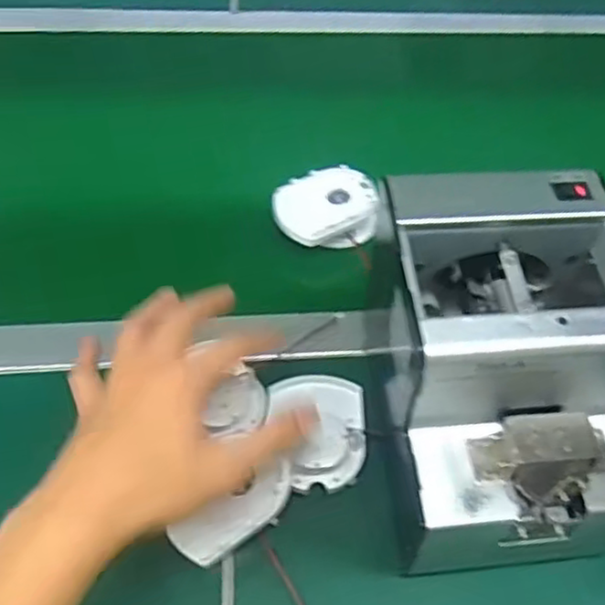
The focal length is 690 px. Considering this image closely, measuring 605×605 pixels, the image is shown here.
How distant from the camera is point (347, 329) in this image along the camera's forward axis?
49.9 cm

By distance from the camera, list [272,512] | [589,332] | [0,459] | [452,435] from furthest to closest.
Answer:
1. [0,459]
2. [272,512]
3. [452,435]
4. [589,332]

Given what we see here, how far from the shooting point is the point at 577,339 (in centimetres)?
31.1

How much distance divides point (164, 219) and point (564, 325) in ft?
1.750

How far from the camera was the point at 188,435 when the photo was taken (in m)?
0.343

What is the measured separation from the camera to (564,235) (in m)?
0.375

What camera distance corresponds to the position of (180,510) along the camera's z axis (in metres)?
0.332

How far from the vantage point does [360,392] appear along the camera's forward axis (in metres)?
0.447

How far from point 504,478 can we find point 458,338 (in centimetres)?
8.1

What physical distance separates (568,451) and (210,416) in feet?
0.703

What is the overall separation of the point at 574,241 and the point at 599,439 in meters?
0.109

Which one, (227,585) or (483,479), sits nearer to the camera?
(483,479)

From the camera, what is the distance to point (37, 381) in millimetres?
486

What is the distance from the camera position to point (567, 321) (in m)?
0.315

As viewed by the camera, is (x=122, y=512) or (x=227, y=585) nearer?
(x=122, y=512)

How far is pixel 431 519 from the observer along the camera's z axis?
1.061 ft

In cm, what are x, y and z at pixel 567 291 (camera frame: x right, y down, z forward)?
(15.8, -0.7, 40.2)

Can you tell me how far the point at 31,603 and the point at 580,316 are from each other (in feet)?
0.890

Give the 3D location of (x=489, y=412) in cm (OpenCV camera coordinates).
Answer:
(9.9, 5.9, 35.7)

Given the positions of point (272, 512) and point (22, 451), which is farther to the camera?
point (22, 451)

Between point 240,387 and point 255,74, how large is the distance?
0.492 meters

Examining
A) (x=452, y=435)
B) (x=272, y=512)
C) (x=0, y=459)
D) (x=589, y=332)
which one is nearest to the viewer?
(x=589, y=332)

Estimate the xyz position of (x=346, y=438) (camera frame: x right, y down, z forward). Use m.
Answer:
(0.028, 0.083, 0.417)
